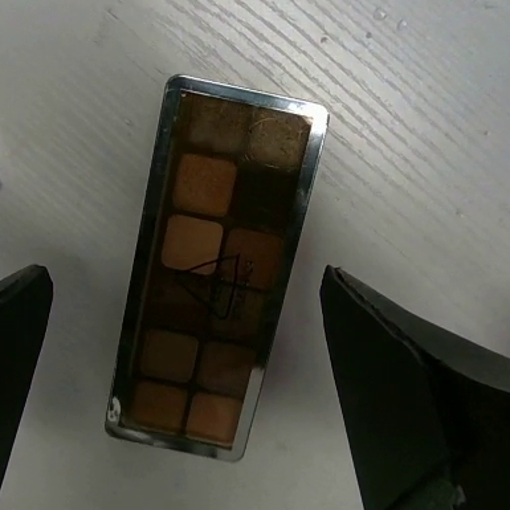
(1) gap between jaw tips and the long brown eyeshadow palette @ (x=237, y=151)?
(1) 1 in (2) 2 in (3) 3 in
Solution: (2) 2 in
